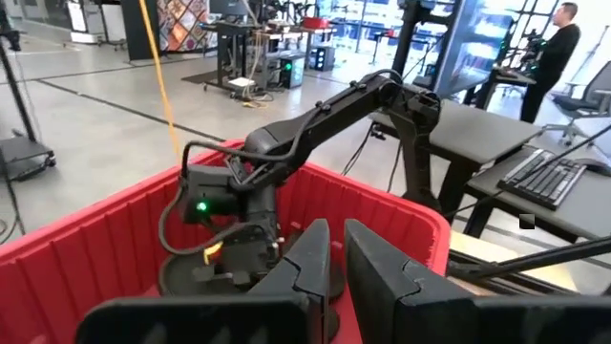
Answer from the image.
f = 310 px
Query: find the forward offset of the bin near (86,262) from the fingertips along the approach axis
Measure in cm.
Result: 22.4 cm
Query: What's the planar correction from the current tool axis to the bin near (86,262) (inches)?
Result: left 11.3 in; down 7.0 in
